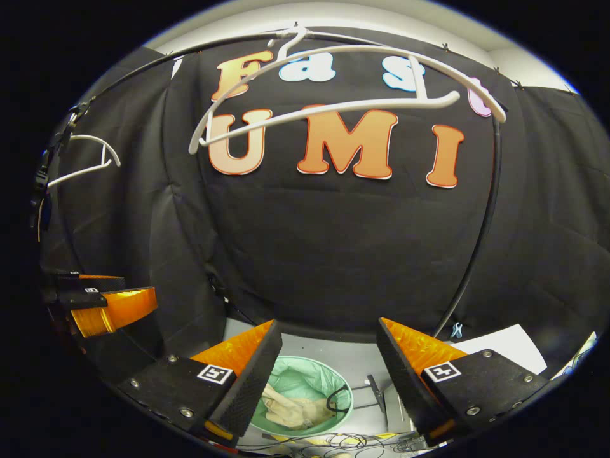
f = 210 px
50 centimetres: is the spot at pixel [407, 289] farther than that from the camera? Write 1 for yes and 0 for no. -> 1
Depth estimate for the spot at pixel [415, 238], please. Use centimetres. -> The image puts the spot at pixel [415, 238] at a depth of 75.9 centimetres.
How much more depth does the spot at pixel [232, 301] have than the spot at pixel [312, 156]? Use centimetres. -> The range offset of the spot at pixel [232, 301] beyond the spot at pixel [312, 156] is 35.1 centimetres.
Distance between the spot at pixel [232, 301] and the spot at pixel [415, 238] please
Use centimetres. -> The direct distance between the spot at pixel [232, 301] and the spot at pixel [415, 238] works out to 103.3 centimetres.
